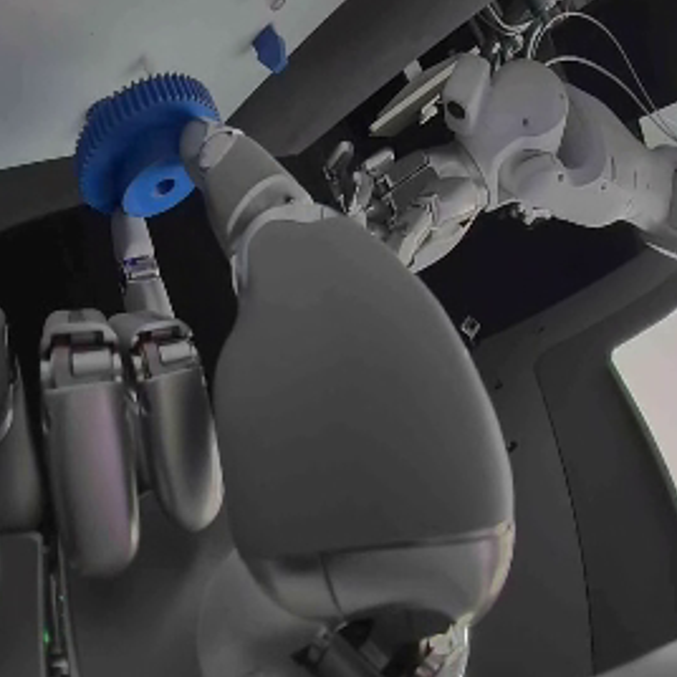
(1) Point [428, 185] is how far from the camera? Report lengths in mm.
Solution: approximately 284 mm
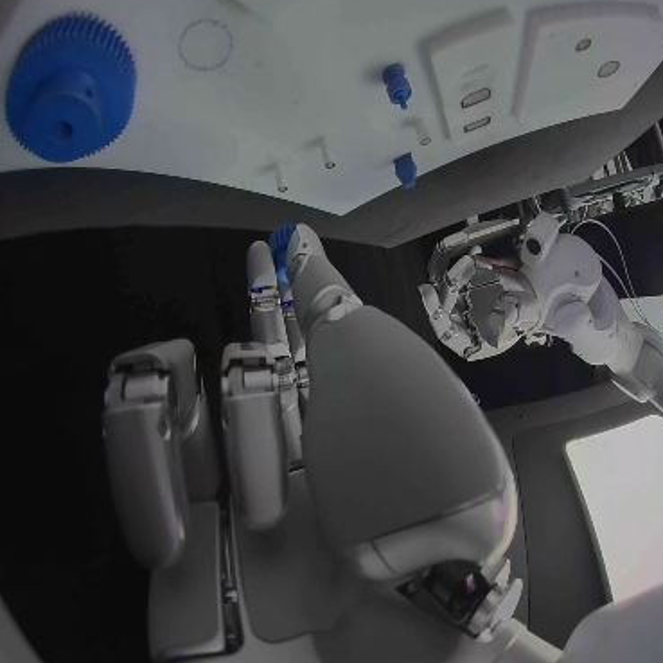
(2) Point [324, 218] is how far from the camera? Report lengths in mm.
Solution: approximately 334 mm
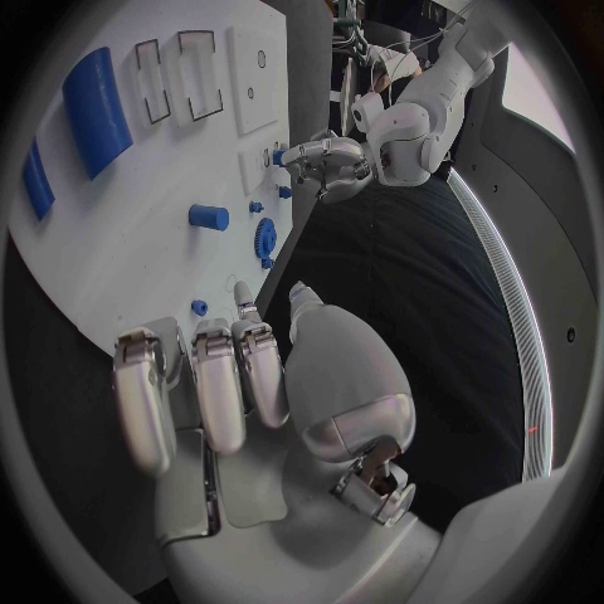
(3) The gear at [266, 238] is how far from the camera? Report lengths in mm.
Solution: approximately 288 mm
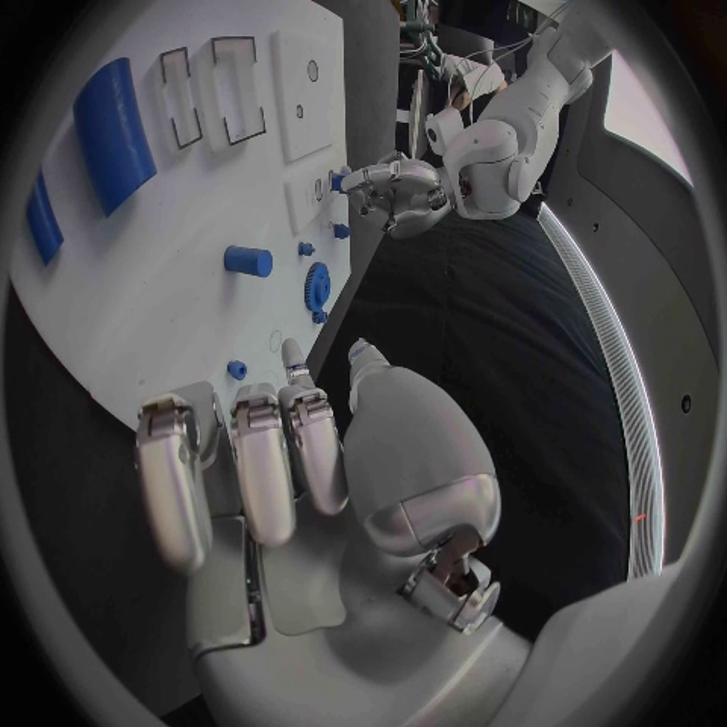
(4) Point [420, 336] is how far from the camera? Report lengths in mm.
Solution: approximately 837 mm
